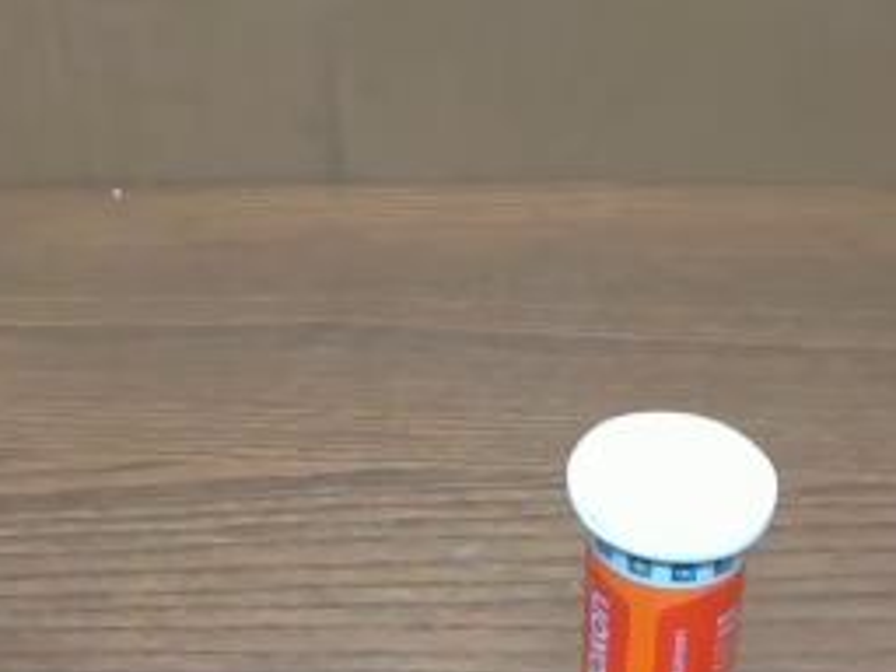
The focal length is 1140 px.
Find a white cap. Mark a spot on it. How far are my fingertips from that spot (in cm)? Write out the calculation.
Where the fingertips would meet: at (397, 643), depth ~ 9.5 cm
White cap: at (670, 477), depth ~ 19.5 cm
Forward = object depth - fingertip depth = 19.5 - 9.5 = 10.0 cm
Right of the fingertips ~ 4.7 cm
Down from the fingertips ~ 0.8 cm
Distance = sqrt(forward**2 + right**2 + down**2) = sqrt(10.0**2 + 4.7**2 + 0.8**2) = 11.1 cm
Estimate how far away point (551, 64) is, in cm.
61.3
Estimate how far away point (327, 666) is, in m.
0.333
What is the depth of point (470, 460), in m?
0.417
